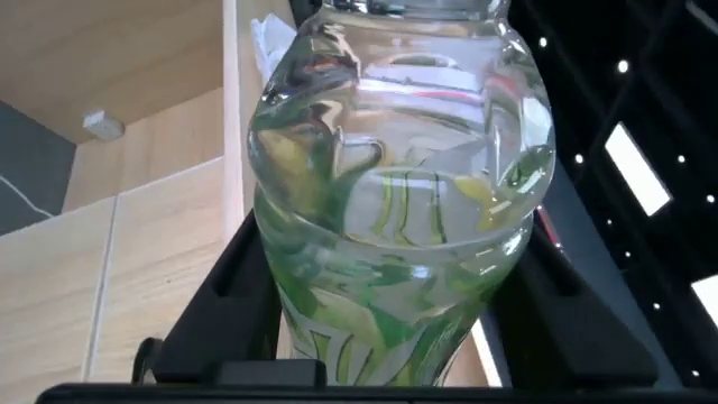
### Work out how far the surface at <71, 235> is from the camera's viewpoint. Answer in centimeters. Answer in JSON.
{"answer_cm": 40.8}

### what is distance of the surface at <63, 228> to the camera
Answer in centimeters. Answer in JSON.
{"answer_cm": 42.0}

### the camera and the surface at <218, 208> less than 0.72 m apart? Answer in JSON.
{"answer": true}

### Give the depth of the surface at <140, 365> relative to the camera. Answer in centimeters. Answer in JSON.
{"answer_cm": 28.4}

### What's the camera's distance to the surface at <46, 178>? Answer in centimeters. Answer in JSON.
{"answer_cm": 111.6}

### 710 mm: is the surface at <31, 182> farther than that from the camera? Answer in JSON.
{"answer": true}

